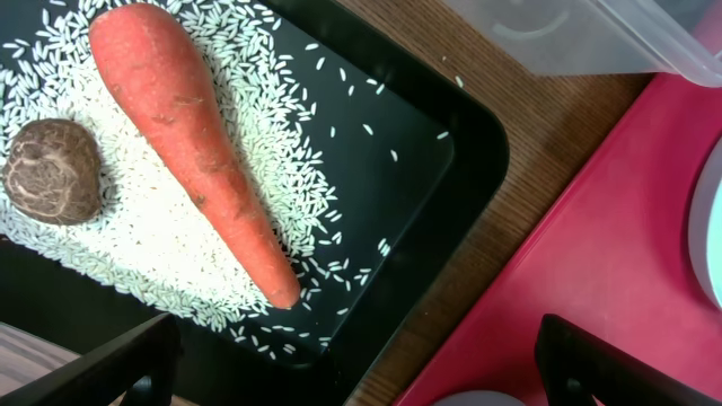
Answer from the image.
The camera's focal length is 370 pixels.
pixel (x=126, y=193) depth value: 18.1 cm
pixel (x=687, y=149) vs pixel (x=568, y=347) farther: pixel (x=687, y=149)
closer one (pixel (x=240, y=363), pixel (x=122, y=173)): pixel (x=122, y=173)
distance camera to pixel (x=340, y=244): 20.2 cm
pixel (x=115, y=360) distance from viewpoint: 7.1 cm
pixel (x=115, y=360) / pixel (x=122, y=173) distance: 13.6 cm
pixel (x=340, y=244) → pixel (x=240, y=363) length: 9.0 cm
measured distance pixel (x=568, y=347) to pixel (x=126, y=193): 19.5 cm
